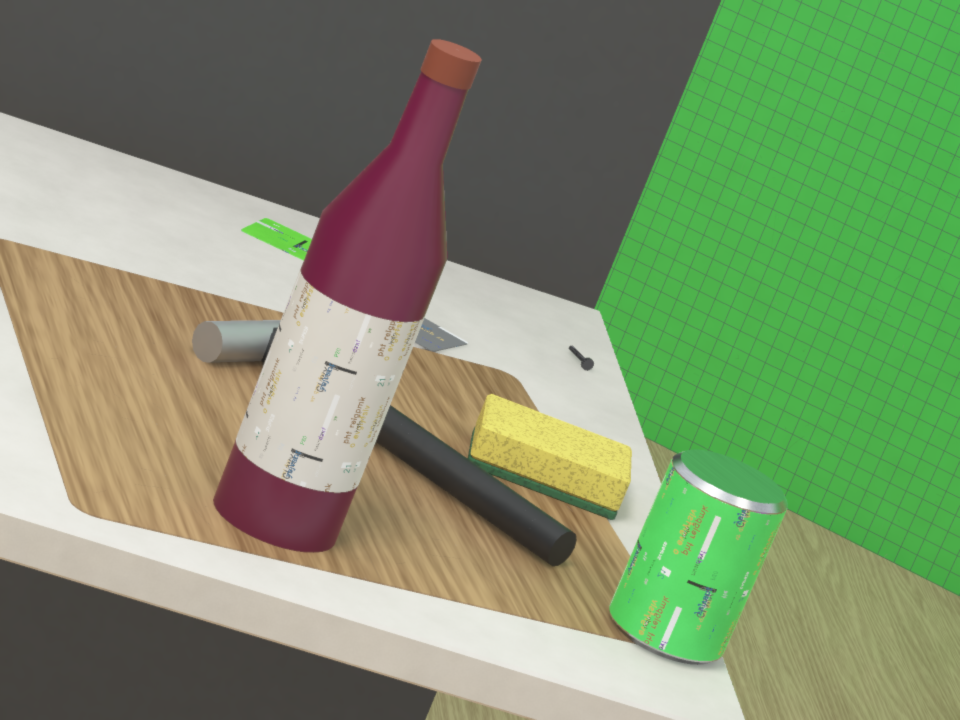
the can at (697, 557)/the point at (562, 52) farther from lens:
the point at (562, 52)
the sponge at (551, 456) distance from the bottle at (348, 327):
0.3 metres
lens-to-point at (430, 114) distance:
1.9 metres
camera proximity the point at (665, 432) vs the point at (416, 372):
the point at (416, 372)
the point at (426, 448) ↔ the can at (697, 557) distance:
0.2 metres
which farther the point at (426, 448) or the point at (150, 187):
the point at (150, 187)
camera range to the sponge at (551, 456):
2.2 metres
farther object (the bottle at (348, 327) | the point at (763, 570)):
the point at (763, 570)
